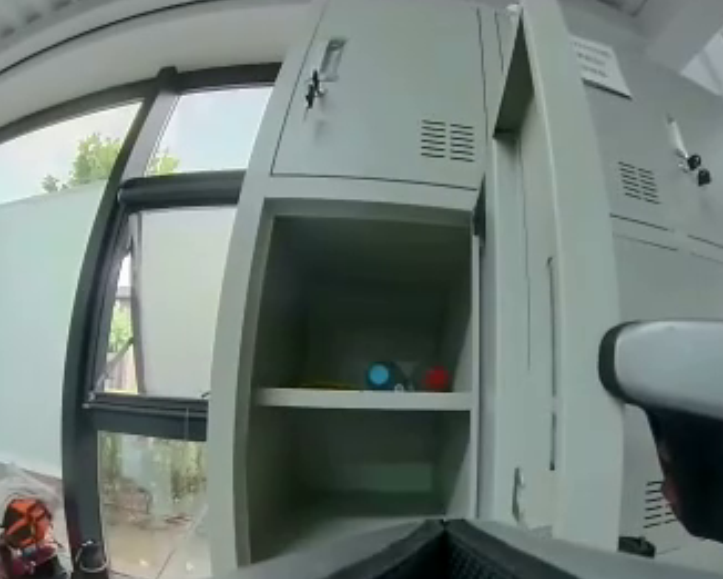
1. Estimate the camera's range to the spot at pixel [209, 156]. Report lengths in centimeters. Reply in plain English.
Around 143.8cm.
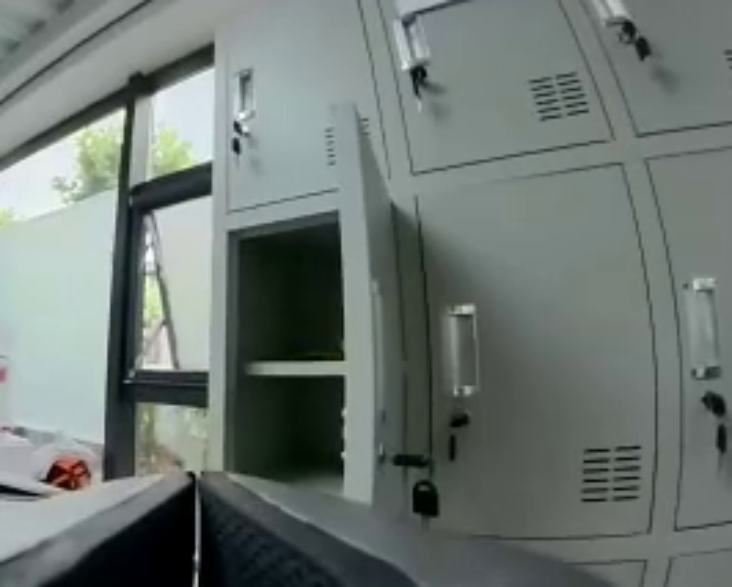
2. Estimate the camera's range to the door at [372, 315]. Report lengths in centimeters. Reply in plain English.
Around 30.5cm.
